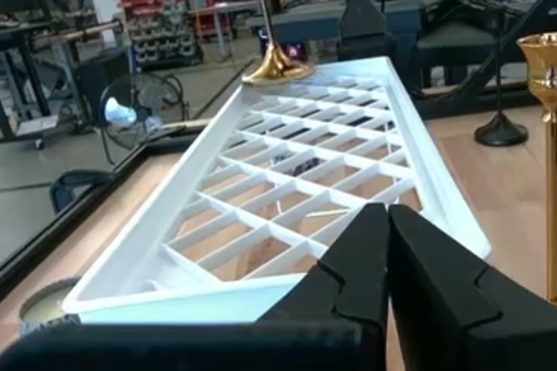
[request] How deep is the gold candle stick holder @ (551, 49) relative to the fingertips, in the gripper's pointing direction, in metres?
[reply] Ignoring sideways offset, the gold candle stick holder @ (551, 49) is ahead of the fingertips along the gripper's pointing direction by 0.118 metres.
